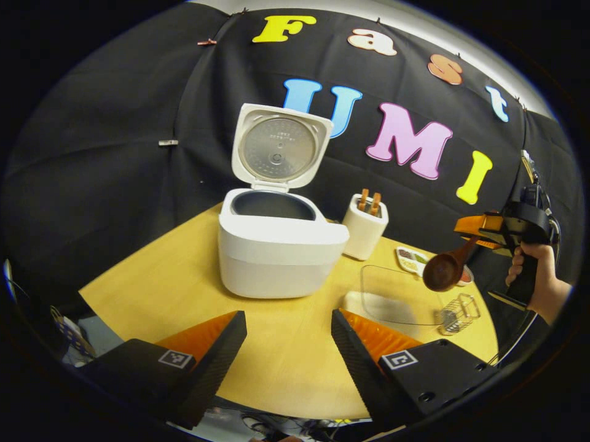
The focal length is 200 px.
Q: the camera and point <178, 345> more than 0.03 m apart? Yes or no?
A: Yes.
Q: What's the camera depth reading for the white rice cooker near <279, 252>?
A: Approximately 0.290 m.
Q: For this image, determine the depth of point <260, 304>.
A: Approximately 0.373 m.
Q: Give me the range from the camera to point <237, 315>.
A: Approximately 0.131 m.
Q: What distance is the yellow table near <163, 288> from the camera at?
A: Approximately 0.327 m.
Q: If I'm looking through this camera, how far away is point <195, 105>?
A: Approximately 0.687 m.
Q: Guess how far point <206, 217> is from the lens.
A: Approximately 0.620 m.
